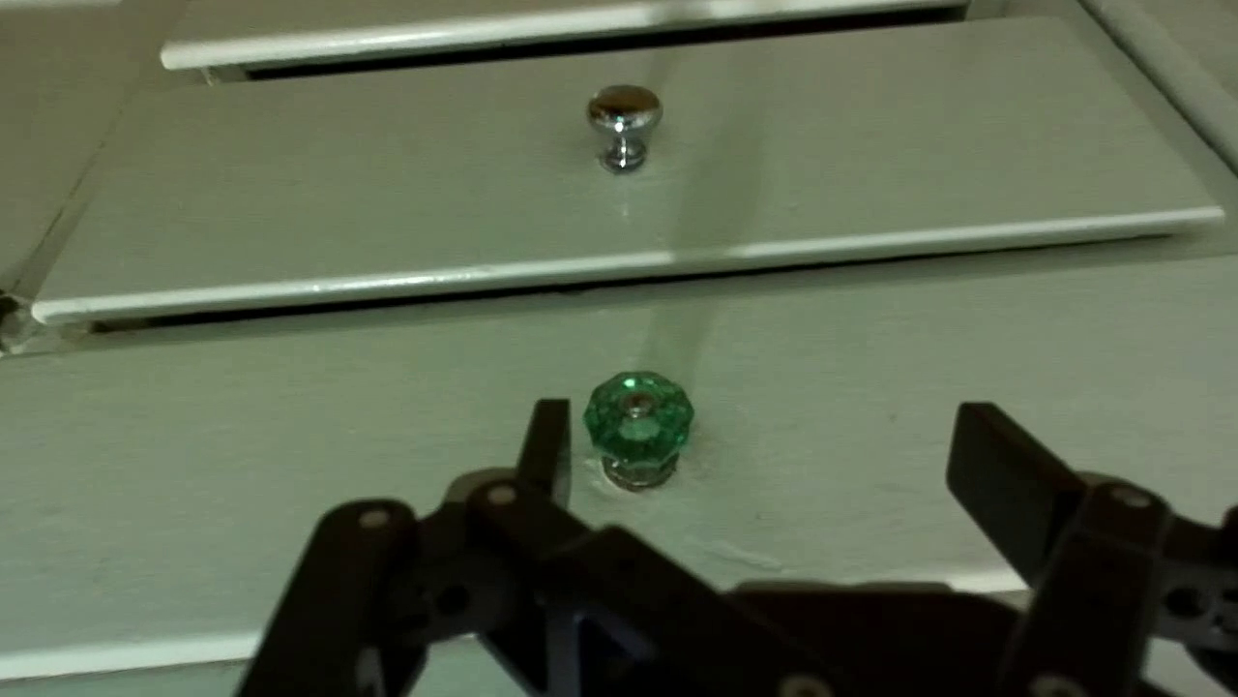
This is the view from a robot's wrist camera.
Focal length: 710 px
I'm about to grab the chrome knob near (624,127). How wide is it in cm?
2.5 centimeters
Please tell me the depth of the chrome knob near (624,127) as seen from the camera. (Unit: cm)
27.7 centimeters
